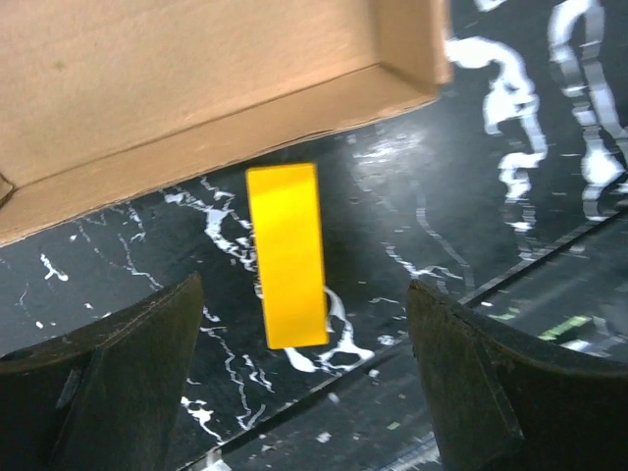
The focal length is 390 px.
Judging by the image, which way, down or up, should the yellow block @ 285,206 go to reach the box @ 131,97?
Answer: Up
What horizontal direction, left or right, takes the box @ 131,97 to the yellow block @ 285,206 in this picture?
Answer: Right
